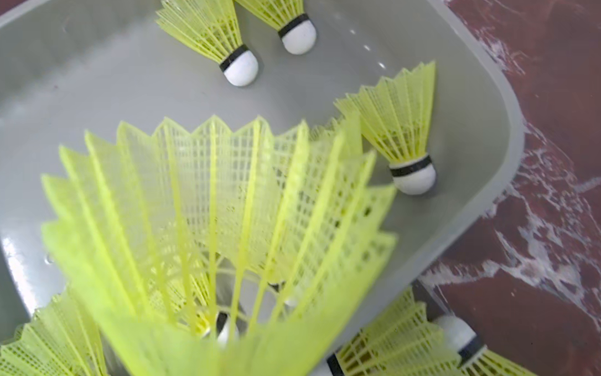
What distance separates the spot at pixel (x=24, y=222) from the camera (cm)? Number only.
22.1
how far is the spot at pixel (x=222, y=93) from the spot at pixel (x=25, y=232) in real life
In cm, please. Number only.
17.0
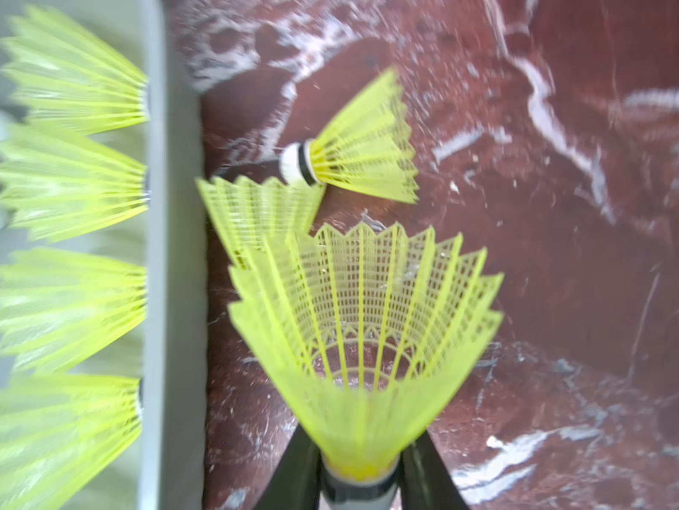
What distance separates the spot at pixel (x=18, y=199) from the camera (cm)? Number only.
15.2
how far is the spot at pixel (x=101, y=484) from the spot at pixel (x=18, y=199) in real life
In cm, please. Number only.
15.5
